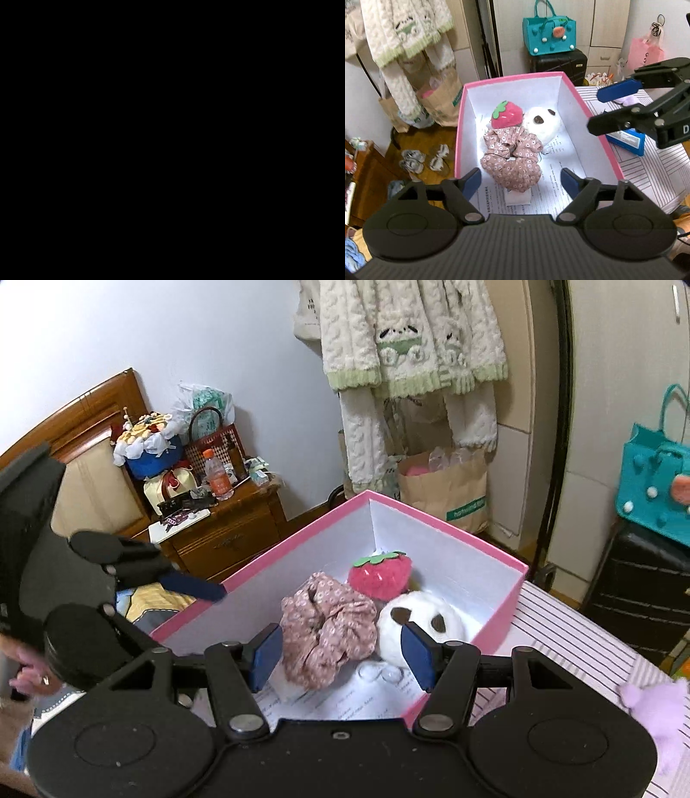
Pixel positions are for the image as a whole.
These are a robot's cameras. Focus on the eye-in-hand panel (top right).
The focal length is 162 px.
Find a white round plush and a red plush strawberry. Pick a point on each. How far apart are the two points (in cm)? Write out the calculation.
White round plush: at (542, 124), depth ≈ 27.9 cm
Red plush strawberry: at (507, 115), depth ≈ 27.8 cm
Offset in the image plane ≈ 6.4 cm
Depth offset = 27.9 − 27.8 = 0.1 cm
Straight-line distance = √(offset in the image plane² + depth offset²) = √(6.4² + 0.1²) = 6.4 cm
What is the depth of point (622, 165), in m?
0.28
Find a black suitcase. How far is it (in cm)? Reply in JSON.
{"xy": [560, 64], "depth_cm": 85.0}
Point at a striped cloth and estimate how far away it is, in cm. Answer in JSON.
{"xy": [651, 172], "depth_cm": 26.2}
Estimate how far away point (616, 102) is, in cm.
40.0
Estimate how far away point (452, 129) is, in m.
1.21
